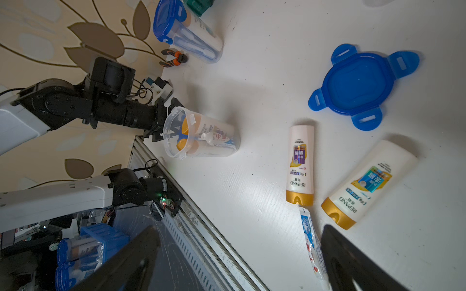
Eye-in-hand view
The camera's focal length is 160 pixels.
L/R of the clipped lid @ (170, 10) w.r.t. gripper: left
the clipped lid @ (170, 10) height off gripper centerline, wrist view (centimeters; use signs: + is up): +16.0
